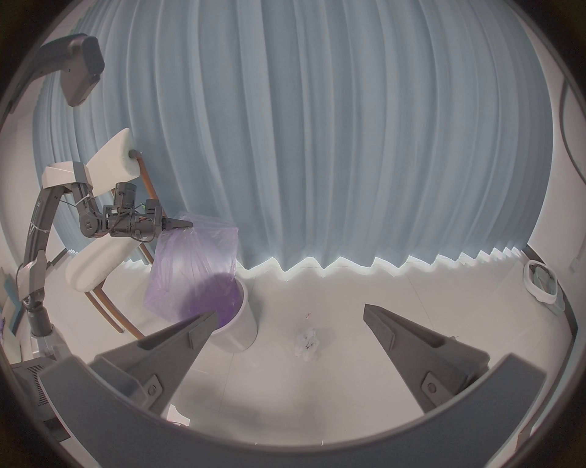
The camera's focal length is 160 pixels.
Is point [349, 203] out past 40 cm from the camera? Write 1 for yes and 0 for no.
1

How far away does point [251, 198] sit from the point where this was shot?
65.7 cm.

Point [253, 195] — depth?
65.4 cm.

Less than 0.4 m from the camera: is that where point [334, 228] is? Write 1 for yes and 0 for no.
0

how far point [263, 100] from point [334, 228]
54.3 cm.

